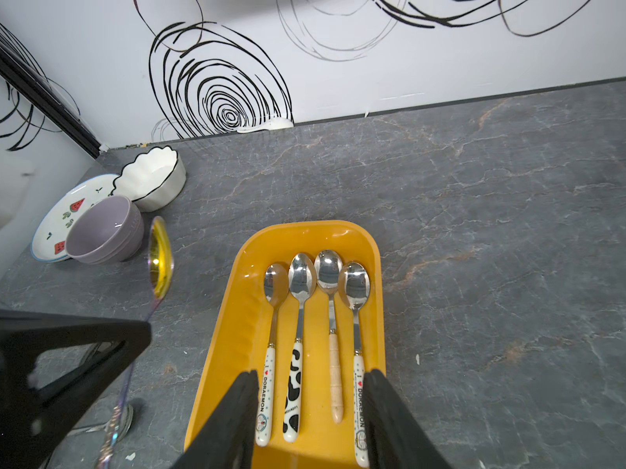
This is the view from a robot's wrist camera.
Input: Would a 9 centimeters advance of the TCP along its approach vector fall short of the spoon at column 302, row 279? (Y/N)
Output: Y
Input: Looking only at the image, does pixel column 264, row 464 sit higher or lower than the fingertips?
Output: Lower
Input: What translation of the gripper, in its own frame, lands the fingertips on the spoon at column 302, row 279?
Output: Left: 1.0 centimeters, down: 10.0 centimeters, forward: 19.8 centimeters
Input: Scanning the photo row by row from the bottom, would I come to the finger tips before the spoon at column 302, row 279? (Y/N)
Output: Y
